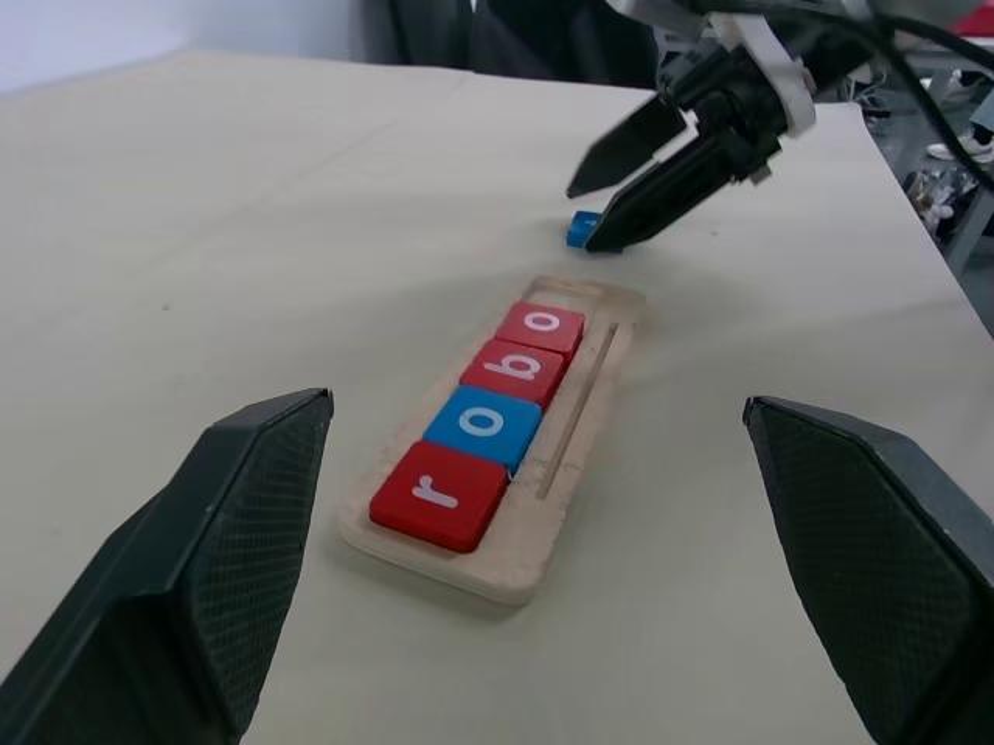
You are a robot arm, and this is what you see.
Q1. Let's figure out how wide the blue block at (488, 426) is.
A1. 31 millimeters or so.

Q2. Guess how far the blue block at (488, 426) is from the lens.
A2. Around 197 millimeters.

